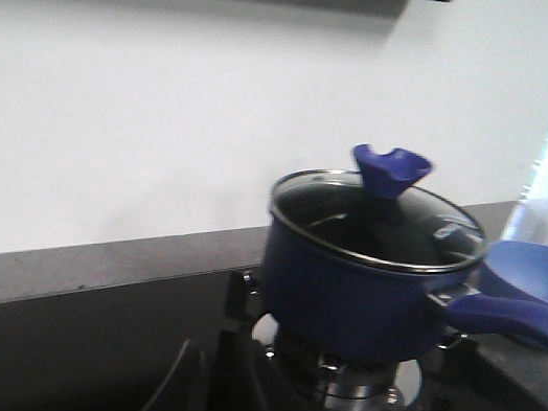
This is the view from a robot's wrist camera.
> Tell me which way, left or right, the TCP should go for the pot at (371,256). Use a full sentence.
The lateral correction needed for the pot at (371,256) is to the right.
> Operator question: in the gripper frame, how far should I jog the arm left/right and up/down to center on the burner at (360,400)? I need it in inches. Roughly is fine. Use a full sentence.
Aligning the claw with the burner at (360,400) in the tool frame takes 4 in to the right and 8 in down.
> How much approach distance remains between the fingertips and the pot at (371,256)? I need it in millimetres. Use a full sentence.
The axial distance from the jaws to the pot at (371,256) is 213 mm.
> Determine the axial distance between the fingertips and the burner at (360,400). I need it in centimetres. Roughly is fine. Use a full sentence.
The axial distance from the jaws to the burner at (360,400) is 23 cm.
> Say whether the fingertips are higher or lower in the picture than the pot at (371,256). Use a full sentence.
The fingertips are lower in the picture.
